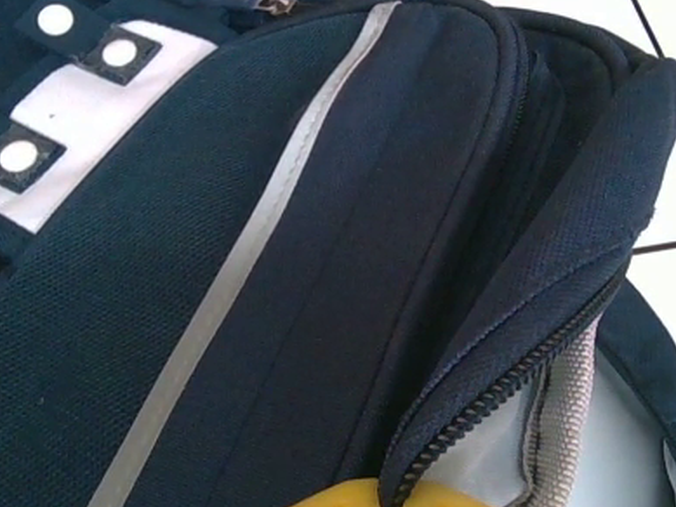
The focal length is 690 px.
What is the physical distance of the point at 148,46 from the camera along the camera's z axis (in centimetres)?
31.3

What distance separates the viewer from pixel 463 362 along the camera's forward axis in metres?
0.09

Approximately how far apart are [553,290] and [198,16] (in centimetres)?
27.8

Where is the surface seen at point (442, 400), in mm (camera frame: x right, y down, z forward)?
(13, 19, 86)

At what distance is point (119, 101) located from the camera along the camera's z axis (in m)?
0.30

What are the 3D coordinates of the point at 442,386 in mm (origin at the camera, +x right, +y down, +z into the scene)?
(13, 17, 88)

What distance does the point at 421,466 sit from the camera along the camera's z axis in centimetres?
8.4

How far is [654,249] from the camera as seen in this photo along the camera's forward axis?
1.101 ft

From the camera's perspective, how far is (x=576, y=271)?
9.2 cm

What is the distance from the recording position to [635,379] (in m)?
0.29

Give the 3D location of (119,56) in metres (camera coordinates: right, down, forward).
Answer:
(-0.097, -0.087, 0.312)

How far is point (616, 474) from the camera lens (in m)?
0.28

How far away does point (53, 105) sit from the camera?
0.30 meters
